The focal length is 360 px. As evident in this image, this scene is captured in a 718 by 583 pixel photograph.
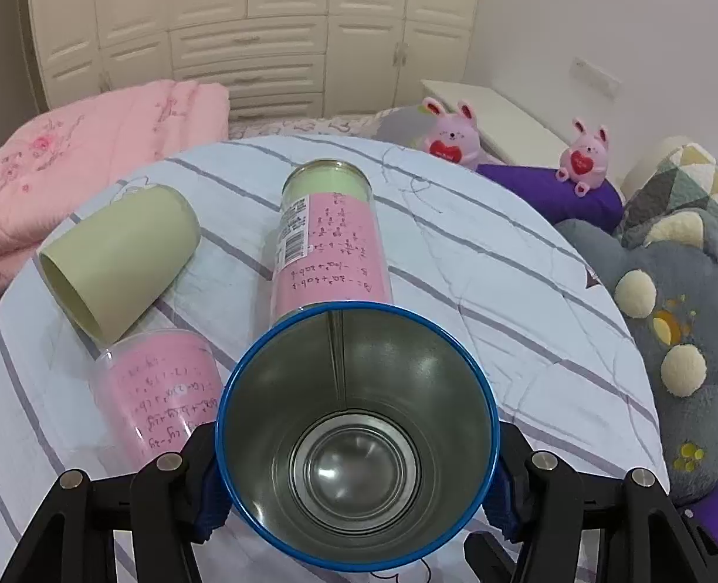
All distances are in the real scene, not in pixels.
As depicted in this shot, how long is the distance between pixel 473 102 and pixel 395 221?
4.247 ft

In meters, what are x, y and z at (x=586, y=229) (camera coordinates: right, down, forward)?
(0.464, -0.129, 0.624)

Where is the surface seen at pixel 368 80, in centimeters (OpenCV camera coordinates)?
(5.5, -112.0, 168.4)

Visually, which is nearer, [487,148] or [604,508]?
[604,508]

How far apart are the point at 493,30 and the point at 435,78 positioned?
1.511ft

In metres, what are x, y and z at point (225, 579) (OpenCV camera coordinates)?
(-0.061, 0.133, 0.119)

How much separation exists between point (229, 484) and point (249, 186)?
0.293 meters

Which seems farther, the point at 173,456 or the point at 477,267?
the point at 477,267

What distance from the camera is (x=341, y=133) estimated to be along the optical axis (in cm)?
129.3

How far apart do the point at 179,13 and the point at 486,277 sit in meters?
1.856

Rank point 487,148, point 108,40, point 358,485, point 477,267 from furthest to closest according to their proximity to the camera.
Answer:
point 108,40 → point 487,148 → point 477,267 → point 358,485

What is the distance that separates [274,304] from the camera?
0.578ft

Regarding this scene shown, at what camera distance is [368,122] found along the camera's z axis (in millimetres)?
1373

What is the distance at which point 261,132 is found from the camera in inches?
52.06

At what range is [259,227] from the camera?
0.278m

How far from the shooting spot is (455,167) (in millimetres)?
371

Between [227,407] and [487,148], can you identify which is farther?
[487,148]

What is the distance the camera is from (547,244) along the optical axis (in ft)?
0.975

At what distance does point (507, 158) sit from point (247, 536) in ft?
3.547

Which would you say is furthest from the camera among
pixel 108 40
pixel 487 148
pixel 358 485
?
pixel 108 40

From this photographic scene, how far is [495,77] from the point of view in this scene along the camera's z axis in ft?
4.741

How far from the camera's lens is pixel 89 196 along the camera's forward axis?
0.581 metres

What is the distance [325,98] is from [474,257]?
177.8 centimetres
